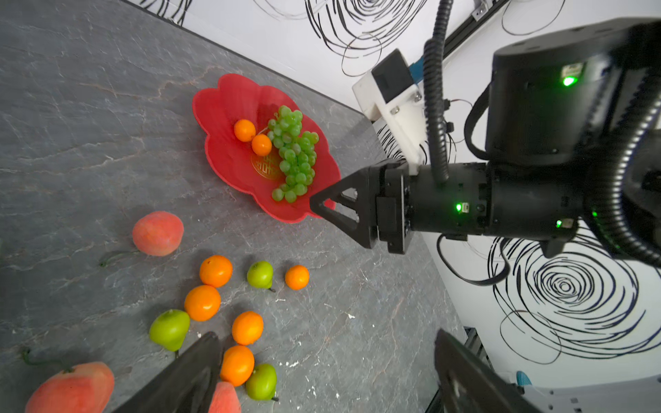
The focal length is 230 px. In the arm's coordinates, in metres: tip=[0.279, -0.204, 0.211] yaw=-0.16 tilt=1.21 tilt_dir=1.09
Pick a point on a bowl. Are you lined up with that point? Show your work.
Bowl: pixel (229, 103)
Where the gripper would land if it went straight down: (187, 371)
Gap right in the picture ≈ -0.052 m (as if seen from straight overhead; perspective puts the point's pixel right of the landing spot)
Gap up in the picture ≈ 0.325 m
Picture right, in the arm's axes = (cos(yaw), sin(yaw)) = (cos(-0.16), sin(-0.16)) = (0.987, -0.159)
Picture up, in the arm's axes = (-sin(yaw), cos(yaw)) = (0.159, 0.987)
Move = gap right × picture right + gap up × picture up = -0.052 × (0.987, -0.159) + 0.325 × (0.159, 0.987) = (0.000, 0.329) m
New position = tip + move = (0.279, -0.204) + (0.000, 0.329) = (0.279, 0.125) m
Length of the move = √(0.000² + 0.329²) = 0.329 m
Lined up (within 0.02 m)? 0.329 ≥ 0.02, so no
